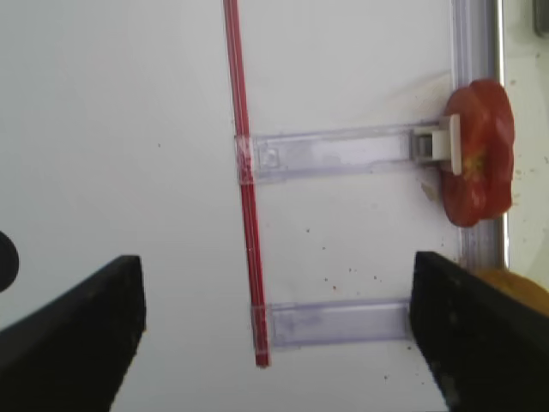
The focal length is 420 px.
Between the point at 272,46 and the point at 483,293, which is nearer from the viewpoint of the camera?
the point at 483,293

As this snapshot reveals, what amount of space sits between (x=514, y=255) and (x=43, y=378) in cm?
33.5

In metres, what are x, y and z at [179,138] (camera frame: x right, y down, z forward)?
(-0.075, -0.037, 0.328)

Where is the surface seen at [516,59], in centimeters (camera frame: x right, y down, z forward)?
(17.4, -9.1, 30.5)

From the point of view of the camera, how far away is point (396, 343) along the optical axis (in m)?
0.339

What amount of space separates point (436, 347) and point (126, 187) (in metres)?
0.282

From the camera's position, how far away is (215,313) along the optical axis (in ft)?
1.128

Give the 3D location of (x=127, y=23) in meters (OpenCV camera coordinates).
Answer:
(-0.112, -0.122, 0.319)

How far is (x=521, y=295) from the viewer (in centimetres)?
26.7

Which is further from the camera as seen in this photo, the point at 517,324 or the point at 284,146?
the point at 284,146

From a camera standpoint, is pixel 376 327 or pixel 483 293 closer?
pixel 483 293

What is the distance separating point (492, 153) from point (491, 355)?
0.206m

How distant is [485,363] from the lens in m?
0.083

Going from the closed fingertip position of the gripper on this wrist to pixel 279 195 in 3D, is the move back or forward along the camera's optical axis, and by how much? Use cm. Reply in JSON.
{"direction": "forward", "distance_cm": 20.8}

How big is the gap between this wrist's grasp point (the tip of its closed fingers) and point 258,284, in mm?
224

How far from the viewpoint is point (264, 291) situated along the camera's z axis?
33.9 centimetres

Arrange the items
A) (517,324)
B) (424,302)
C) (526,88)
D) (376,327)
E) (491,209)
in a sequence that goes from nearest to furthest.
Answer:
(517,324), (424,302), (491,209), (526,88), (376,327)

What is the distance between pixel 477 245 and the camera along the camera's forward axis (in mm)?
325

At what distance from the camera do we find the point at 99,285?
0.316 ft

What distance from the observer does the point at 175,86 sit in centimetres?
32.3

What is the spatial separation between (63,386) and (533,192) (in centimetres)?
33.3

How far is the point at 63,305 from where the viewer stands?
88mm

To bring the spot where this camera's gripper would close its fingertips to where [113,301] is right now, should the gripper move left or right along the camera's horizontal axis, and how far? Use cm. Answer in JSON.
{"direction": "left", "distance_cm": 3.9}

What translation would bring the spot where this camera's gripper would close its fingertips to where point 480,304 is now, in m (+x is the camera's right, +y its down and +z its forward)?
(0.041, -0.004, -0.035)

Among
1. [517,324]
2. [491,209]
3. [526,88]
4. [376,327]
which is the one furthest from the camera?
[376,327]

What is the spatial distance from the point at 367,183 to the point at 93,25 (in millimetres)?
241

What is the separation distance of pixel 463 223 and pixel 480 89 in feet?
0.282
